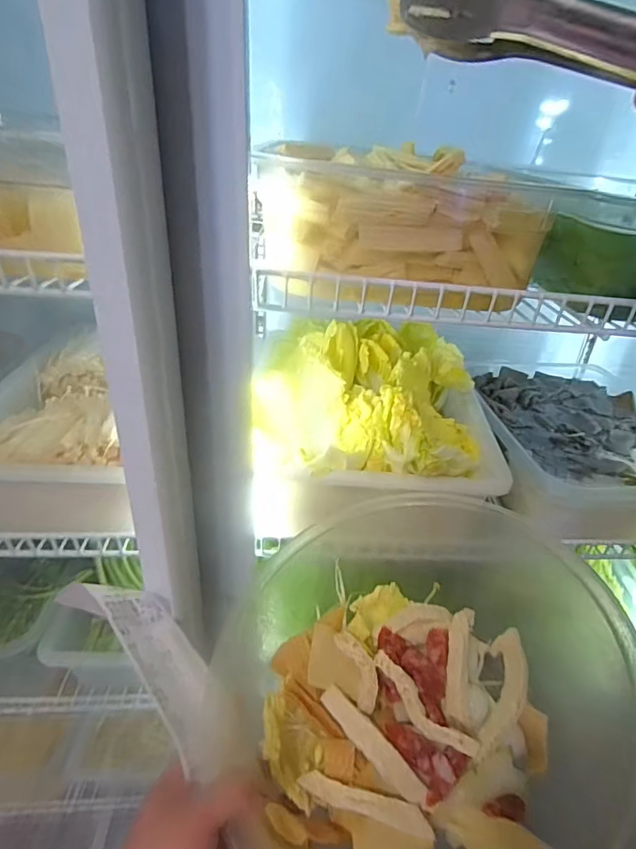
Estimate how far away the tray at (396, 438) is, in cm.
56.8
